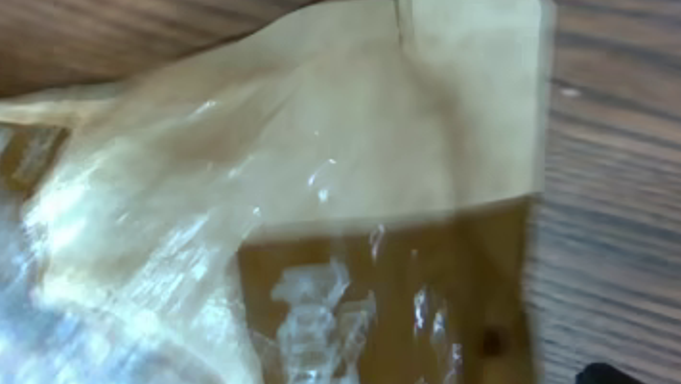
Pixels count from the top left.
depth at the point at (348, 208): 14.5 centimetres
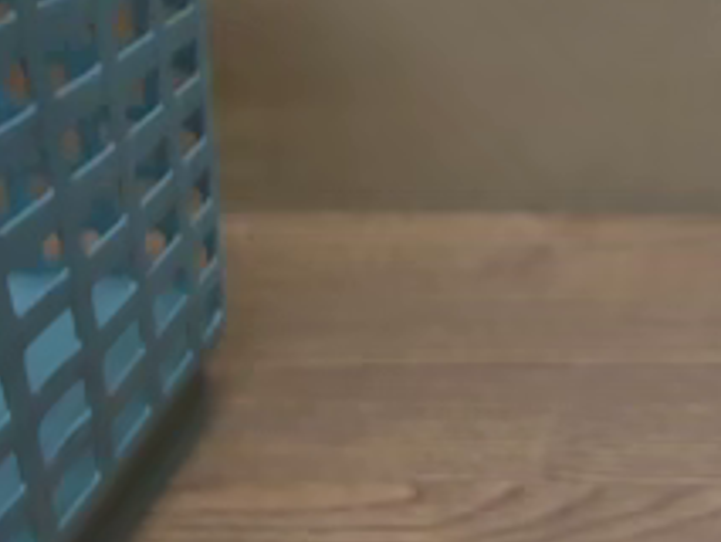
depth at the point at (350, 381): 48.5 centimetres
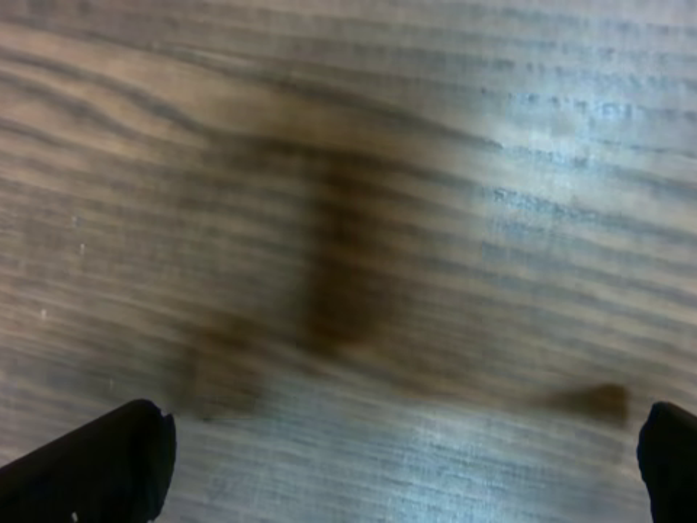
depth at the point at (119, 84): 10.6 centimetres
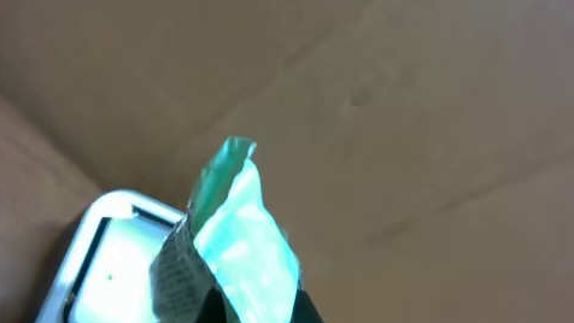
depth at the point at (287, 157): 28.4 centimetres
